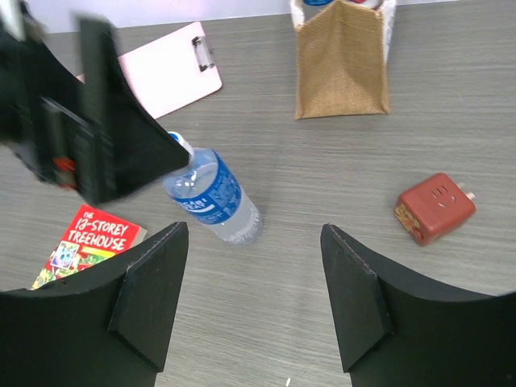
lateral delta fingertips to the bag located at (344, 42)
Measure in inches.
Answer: Right 4.3 in.
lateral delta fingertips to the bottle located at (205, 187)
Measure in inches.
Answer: Left 1.9 in.
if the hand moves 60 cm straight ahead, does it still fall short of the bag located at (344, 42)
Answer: No.
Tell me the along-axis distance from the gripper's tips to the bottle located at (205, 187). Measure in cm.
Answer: About 10.7 cm.
